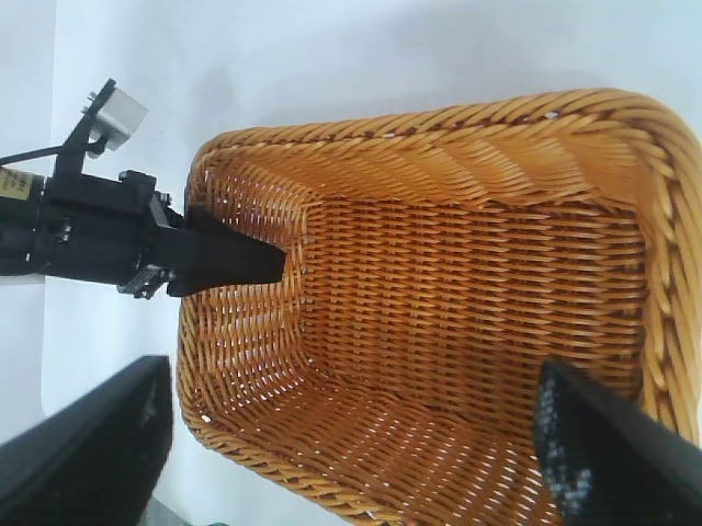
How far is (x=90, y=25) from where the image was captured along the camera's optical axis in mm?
616

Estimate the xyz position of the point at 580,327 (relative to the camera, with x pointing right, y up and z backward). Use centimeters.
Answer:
(10.9, -3.7, -27.2)

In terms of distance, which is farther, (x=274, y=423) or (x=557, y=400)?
(x=274, y=423)

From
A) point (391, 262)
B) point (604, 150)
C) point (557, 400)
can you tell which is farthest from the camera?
point (391, 262)

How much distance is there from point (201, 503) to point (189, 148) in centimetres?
30.4

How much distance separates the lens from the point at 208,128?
0.474m

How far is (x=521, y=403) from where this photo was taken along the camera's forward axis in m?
0.289

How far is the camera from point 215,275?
1.022 feet

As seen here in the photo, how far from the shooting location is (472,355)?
1.009ft

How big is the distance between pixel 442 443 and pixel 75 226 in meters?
0.214

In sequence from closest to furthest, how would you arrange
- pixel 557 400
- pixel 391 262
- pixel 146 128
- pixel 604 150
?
1. pixel 557 400
2. pixel 604 150
3. pixel 391 262
4. pixel 146 128

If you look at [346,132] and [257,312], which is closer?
[346,132]

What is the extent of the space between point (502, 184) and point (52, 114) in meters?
0.602

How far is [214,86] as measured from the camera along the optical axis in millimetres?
471

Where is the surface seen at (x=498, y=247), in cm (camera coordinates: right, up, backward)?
(7.6, 0.2, -29.8)

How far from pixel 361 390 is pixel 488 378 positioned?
0.294 feet

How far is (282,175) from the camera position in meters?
0.356

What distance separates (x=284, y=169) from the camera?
33.6 cm

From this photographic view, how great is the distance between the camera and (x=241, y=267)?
0.322m

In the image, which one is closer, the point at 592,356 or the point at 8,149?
the point at 592,356

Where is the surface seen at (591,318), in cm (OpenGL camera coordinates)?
(11.2, -3.2, -26.8)

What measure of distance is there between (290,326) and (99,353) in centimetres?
30.2

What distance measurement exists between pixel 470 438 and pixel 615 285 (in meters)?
0.109
